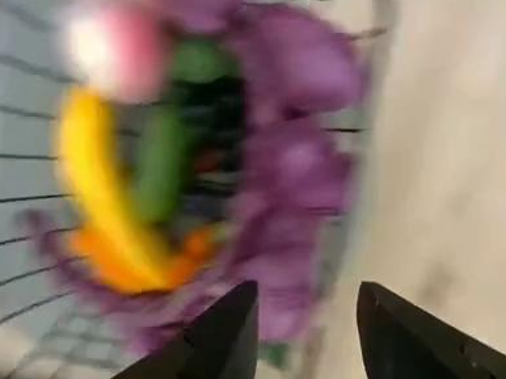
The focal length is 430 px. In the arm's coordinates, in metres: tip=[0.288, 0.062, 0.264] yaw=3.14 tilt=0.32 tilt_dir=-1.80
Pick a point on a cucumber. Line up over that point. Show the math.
Cucumber: at (160, 161)
Going straight down, the gripper lands at: (269, 253)
Offset right in the picture ≈ -0.075 m
Offset up in the picture ≈ 0.063 m
Picture right, in the arm's axes = (cos(yaw), sin(yaw)) = (cos(3.14), sin(3.14)) = (-1.000, 0.002)
Picture up, in the arm's axes = (-sin(yaw), cos(yaw)) = (-0.002, -1.000)
Move = offset right × picture right + offset up × picture up = -0.075 × (-1.000, 0.002) + 0.063 × (-0.002, -1.000) = (0.075, -0.063) m
Target = tip + move = (0.288, 0.062) + (0.075, -0.063) = (0.363, -0.001) m
Length of the move = √(0.075² + (-0.063)²) = 0.098 m
Already lined up (within 0.02 m)? 0.098 ≥ 0.02, so no
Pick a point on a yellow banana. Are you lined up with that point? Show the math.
Yellow banana: at (91, 175)
Going straight down, the gripper lands at: (269, 253)
Offset right in the picture ≈ -0.122 m
Offset up in the picture ≈ 0.053 m
Picture right, in the arm's axes = (cos(yaw), sin(yaw)) = (cos(3.14), sin(3.14)) = (-1.000, 0.002)
Picture up, in the arm's axes = (-sin(yaw), cos(yaw)) = (-0.002, -1.000)
Move = offset right × picture right + offset up × picture up = -0.122 × (-1.000, 0.002) + 0.053 × (-0.002, -1.000) = (0.122, -0.053) m
Target = tip + move = (0.288, 0.062) + (0.122, -0.053) = (0.410, 0.009) m
Length of the move = √(0.122² + (-0.053)²) = 0.133 m
Lined up (within 0.02 m)? 0.133 ≥ 0.02, so no
